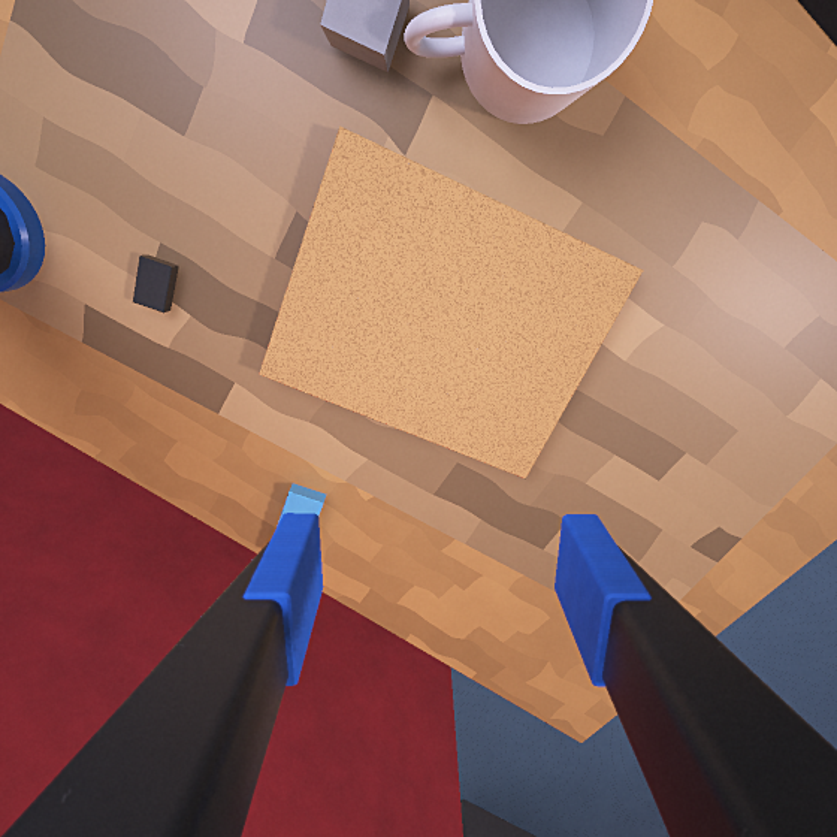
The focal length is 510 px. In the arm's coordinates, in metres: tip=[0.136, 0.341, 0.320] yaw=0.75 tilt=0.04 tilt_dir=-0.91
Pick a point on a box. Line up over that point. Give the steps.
Box: pixel (441, 308)
Where the gripper would land: (424, 318)
Offset right in the image: about 0.012 m
Offset up in the image: about 0.008 m
Image right, in the arm's axes = (cos(yaw), sin(yaw)) = (cos(0.75), sin(0.75)) = (0.732, 0.682)
Image up, in the arm's axes = (-sin(yaw), cos(yaw)) = (-0.682, 0.732)
Move = offset right * image right + offset up * image up = 0.012 * (0.732, 0.682) + 0.008 * (-0.682, 0.732) = (0.003, 0.014) m
Target = tip + move = (0.136, 0.341) + (0.003, 0.014) = (0.139, 0.355) m
Length of the move = sqrt(0.003^2 + 0.014^2) = 0.014 m
Lined up to begin with (within 0.02 m)? 0.014 < 0.02, so yes
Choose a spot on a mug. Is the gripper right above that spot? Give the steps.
Mug: pixel (532, 48)
Where the gripper would land: (424, 318)
Offset right in the image: about 0.069 m
Offset up in the image: about 0.175 m
Image right, in the arm's axes = (cos(yaw), sin(yaw)) = (cos(0.75), sin(0.75)) = (0.732, 0.682)
Image up, in the arm's axes = (-sin(yaw), cos(yaw)) = (-0.682, 0.732)
Move = offset right * image right + offset up * image up = 0.069 * (0.732, 0.682) + 0.175 * (-0.682, 0.732) = (-0.069, 0.175) m
Target = tip + move = (0.136, 0.341) + (-0.069, 0.175) = (0.067, 0.516) m
Length of the move = sqrt((-0.069)^2 + 0.175^2) = 0.188 m
Lined up (within 0.02 m)? 0.188 >= 0.02, so no
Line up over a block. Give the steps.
Block: pixel (154, 283)
Where the gripper would land: (424, 318)
Offset right in the image: about -0.203 m
Offset up in the image: about 0.023 m
Image right, in the arm's axes = (cos(yaw), sin(yaw)) = (cos(0.75), sin(0.75)) = (0.732, 0.682)
Image up, in the arm's axes = (-sin(yaw), cos(yaw)) = (-0.682, 0.732)
Move = offset right * image right + offset up * image up = -0.203 * (0.732, 0.682) + 0.023 * (-0.682, 0.732) = (-0.164, -0.122) m
Target = tip + move = (0.136, 0.341) + (-0.164, -0.122) = (-0.028, 0.219) m
Length of the move = sqrt((-0.164)^2 + (-0.122)^2) = 0.204 m
Lined up to begin with (within 0.02 m)? 0.204 >= 0.02, so no
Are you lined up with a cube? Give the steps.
Cube: pixel (365, 29)
Where the gripper would land: (424, 318)
Offset right in the image: about -0.039 m
Offset up in the image: about 0.174 m
Image right, in the arm's axes = (cos(yaw), sin(yaw)) = (cos(0.75), sin(0.75)) = (0.732, 0.682)
Image up, in the arm's axes = (-sin(yaw), cos(yaw)) = (-0.682, 0.732)
Move = offset right * image right + offset up * image up = -0.039 * (0.732, 0.682) + 0.174 * (-0.682, 0.732) = (-0.147, 0.101) m
Target = tip + move = (0.136, 0.341) + (-0.147, 0.101) = (-0.011, 0.442) m
Length of the move = sqrt((-0.147)^2 + 0.101^2) = 0.178 m
Lined up (within 0.02 m)? 0.178 >= 0.02, so no
